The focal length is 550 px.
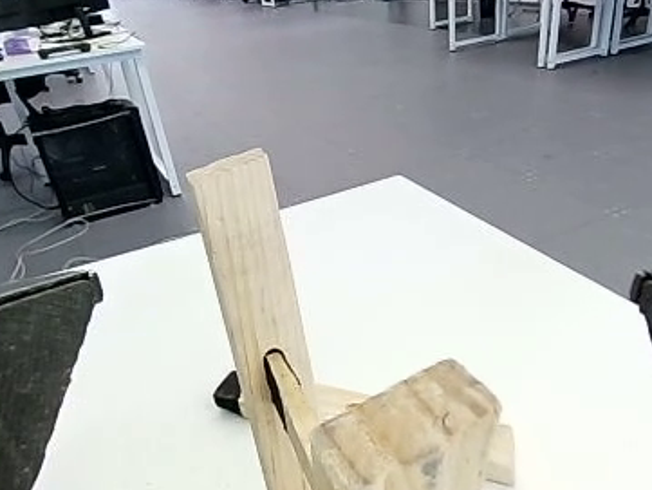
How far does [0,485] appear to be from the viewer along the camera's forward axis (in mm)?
77

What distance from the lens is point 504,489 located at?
1.108 ft

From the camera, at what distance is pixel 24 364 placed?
86 millimetres

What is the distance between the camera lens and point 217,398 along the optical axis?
0.429 m

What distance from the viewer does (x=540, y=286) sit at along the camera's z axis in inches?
20.96

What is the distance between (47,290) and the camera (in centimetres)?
9.5
